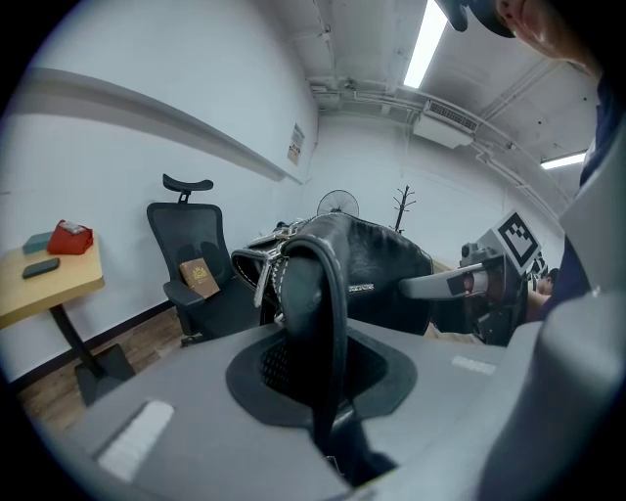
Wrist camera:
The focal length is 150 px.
Let me know how far beyond the surface at (337, 305) the surface at (447, 305) sits along the viewing direction. Use cm. Number only.
5.2
The surface at (262, 216) and the surface at (337, 305): distance? Use cm. Number only.
206.1
The surface at (424, 236) is how far from the surface at (442, 180)? Use cm. Number only.
110.4
Is the surface at (424, 236) out past 100 centimetres from the camera?
Yes
